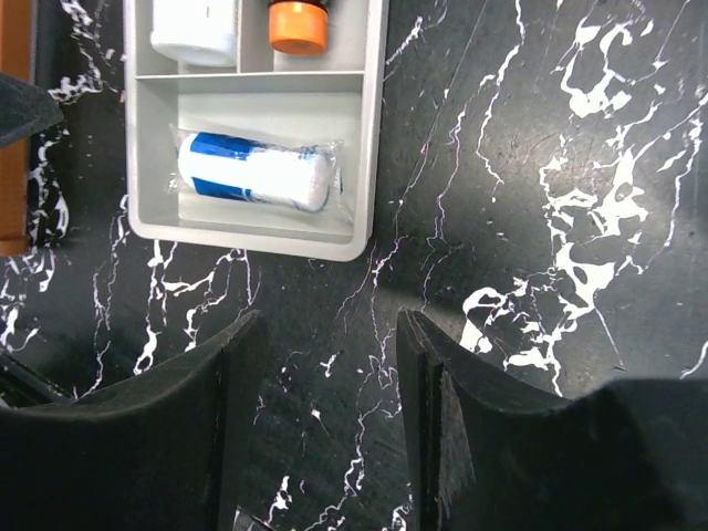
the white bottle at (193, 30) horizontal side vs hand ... left
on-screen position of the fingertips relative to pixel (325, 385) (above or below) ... above
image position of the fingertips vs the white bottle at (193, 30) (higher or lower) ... lower
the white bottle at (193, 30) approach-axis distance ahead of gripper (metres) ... 0.143
